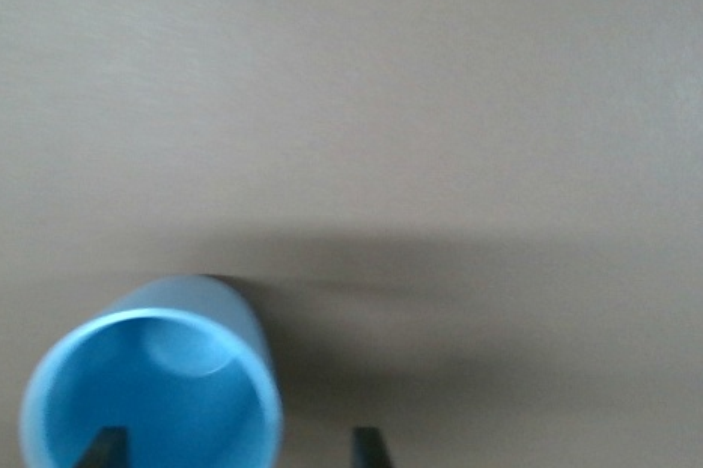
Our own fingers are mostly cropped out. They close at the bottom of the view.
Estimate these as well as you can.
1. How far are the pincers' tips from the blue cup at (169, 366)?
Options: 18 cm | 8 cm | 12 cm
12 cm
